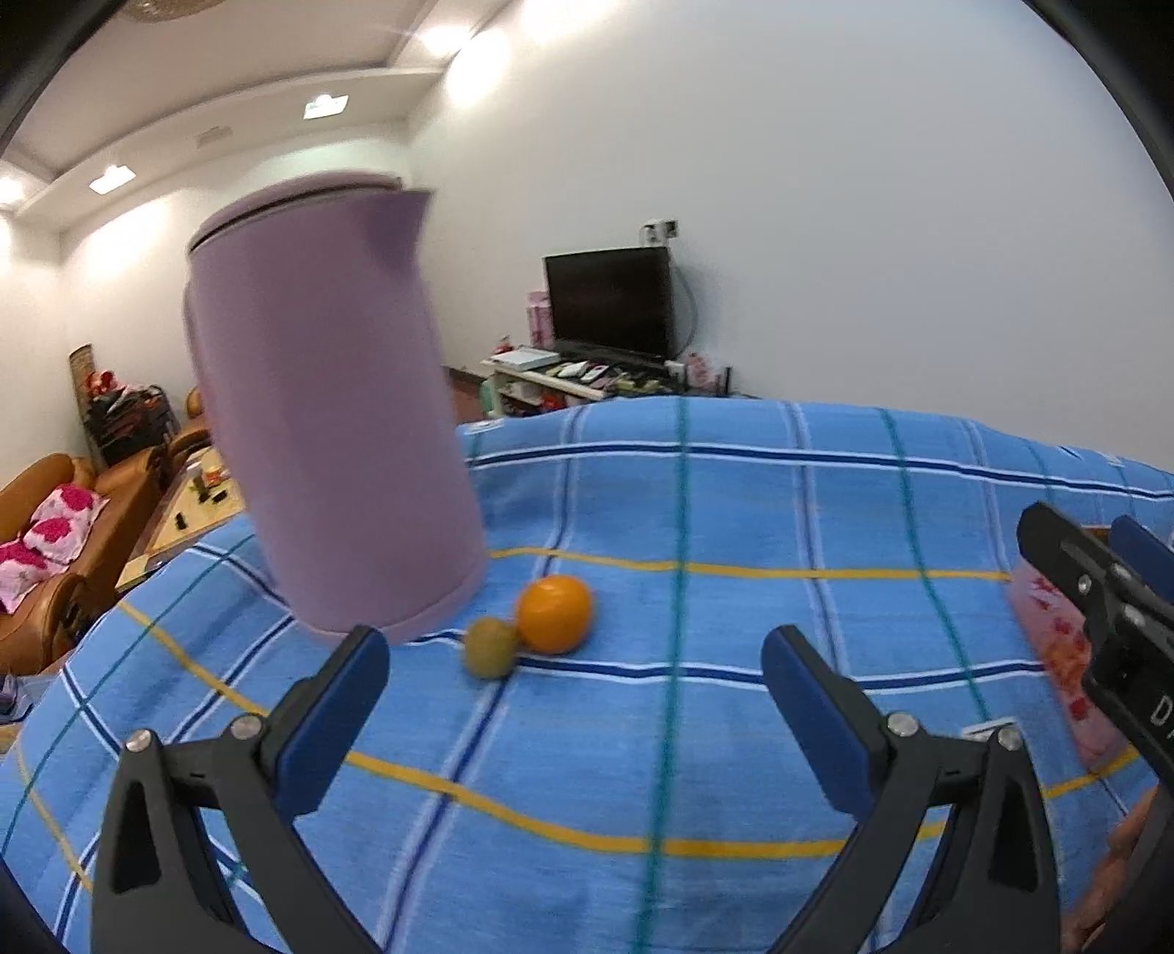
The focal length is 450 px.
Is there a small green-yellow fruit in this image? yep
